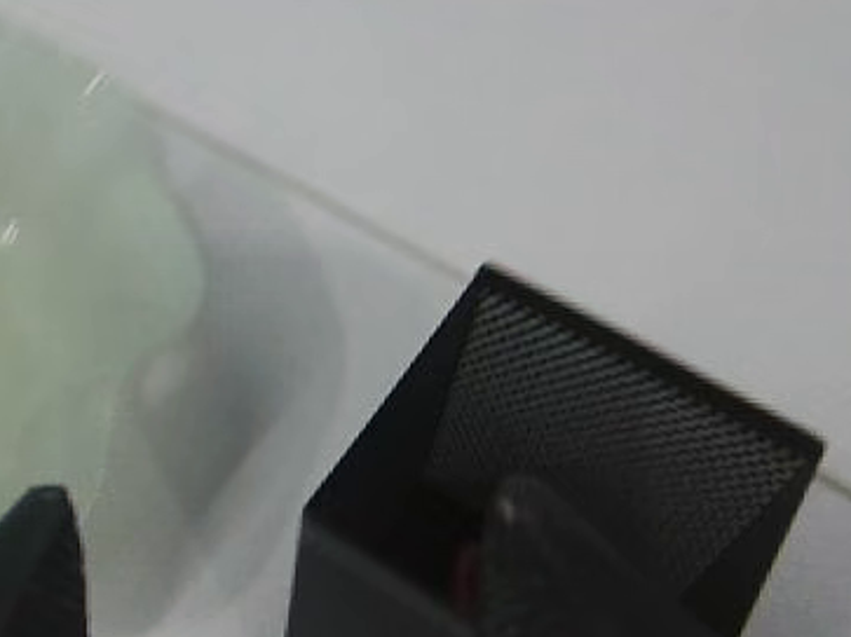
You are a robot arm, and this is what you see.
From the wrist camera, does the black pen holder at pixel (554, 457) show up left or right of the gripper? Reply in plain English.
Right!
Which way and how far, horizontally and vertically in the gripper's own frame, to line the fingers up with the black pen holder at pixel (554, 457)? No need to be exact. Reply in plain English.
Move the gripper 66 millimetres right and 76 millimetres down.
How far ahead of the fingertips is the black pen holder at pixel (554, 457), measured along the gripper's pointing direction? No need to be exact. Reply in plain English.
I'd say 124 millimetres.
